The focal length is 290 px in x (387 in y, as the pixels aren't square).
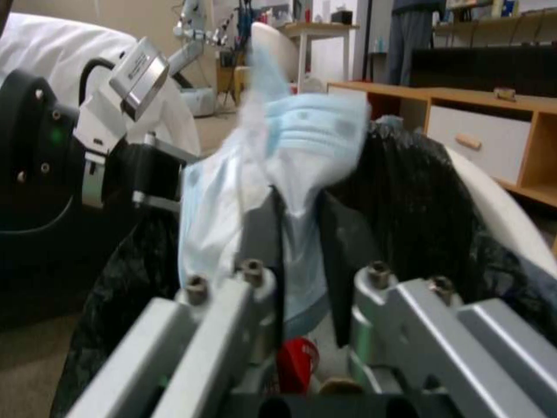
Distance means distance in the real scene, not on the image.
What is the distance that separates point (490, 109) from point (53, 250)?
1551 mm

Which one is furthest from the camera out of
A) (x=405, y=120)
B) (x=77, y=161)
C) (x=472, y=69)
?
(x=405, y=120)

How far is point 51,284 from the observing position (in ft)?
2.22

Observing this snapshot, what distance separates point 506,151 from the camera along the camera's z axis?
44.67 inches

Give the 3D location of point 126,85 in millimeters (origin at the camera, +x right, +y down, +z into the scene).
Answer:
(-126, -77, 235)

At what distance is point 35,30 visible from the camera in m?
0.53

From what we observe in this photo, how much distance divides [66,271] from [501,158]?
4.981 ft

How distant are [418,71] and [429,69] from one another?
9.0 cm

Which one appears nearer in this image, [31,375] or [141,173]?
[141,173]

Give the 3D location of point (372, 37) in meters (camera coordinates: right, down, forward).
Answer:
(1.250, -1.724, 3.788)

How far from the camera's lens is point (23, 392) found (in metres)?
0.58

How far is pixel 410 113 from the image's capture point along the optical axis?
5.761ft

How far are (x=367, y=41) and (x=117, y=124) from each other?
13.467ft

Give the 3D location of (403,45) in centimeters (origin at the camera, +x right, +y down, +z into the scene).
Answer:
(108.6, -106.8, 246.0)

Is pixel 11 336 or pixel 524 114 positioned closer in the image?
pixel 11 336

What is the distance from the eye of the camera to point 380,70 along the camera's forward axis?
3877 mm

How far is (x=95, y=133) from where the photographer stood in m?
0.23

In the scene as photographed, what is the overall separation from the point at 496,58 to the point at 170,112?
157.1cm

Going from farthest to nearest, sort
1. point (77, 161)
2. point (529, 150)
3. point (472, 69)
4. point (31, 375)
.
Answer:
point (472, 69) > point (529, 150) > point (31, 375) > point (77, 161)

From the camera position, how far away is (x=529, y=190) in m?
1.07

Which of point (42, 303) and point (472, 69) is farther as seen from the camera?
point (472, 69)

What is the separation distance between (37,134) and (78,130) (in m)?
0.03

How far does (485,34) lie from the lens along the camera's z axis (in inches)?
96.08
